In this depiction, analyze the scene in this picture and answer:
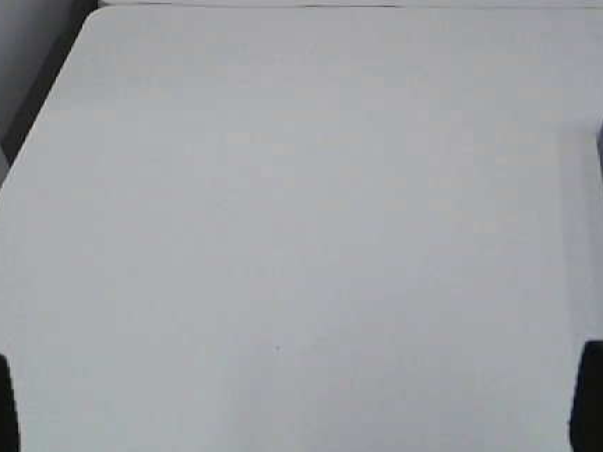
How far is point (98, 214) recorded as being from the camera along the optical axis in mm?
496

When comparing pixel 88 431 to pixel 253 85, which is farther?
pixel 253 85

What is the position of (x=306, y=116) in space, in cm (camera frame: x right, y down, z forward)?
(0.4, -9.1, 56.6)

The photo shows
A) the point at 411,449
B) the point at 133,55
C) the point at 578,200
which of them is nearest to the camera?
the point at 411,449

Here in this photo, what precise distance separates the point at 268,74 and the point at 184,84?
0.241 feet

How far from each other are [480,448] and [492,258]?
0.135m

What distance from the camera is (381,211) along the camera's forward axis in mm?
497

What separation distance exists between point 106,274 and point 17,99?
256 mm

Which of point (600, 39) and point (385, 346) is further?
point (600, 39)

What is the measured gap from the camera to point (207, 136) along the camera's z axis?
55.2cm

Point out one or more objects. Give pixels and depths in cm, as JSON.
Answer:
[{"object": "bare white table", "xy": [267, 189], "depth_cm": 51.2}]

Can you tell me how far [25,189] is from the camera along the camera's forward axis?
51.3 centimetres

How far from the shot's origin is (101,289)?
0.453 metres

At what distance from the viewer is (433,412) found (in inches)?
15.63

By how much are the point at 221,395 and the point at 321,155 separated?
0.696ft

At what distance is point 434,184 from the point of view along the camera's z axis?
1.689 feet

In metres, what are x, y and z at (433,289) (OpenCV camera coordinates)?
(0.086, 0.041, 0.453)

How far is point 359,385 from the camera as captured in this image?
1.337ft
